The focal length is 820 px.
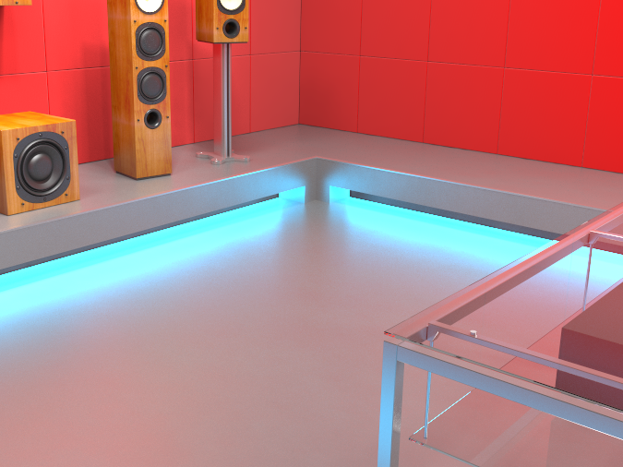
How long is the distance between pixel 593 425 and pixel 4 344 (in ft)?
7.22

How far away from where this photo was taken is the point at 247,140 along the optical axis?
5054mm

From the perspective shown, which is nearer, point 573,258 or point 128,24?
point 573,258

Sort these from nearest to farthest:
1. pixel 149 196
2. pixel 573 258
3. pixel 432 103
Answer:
1. pixel 573 258
2. pixel 149 196
3. pixel 432 103

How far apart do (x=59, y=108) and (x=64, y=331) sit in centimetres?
166

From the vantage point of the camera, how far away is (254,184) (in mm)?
4248

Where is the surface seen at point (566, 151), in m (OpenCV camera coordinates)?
(1.40, -0.45, 4.54)

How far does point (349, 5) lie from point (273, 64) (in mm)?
615

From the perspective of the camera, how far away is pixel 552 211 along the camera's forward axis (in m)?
3.81

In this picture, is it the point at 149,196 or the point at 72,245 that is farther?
the point at 149,196

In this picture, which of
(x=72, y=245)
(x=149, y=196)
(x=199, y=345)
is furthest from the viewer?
(x=149, y=196)

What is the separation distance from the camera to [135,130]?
3913 millimetres

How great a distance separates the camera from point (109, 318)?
2.99 m

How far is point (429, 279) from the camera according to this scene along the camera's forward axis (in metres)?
3.48

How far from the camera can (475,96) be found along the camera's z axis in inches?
189

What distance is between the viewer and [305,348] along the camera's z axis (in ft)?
9.17

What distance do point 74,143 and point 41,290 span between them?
2.24ft

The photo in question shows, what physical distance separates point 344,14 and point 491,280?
4058 mm

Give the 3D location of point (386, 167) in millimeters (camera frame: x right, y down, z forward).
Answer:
(400, -355, 4398)

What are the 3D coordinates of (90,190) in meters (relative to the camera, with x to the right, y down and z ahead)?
(-1.03, -0.20, 3.78)

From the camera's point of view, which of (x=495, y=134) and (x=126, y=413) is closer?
(x=126, y=413)

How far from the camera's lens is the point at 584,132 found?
445 centimetres

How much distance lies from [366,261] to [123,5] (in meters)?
1.65
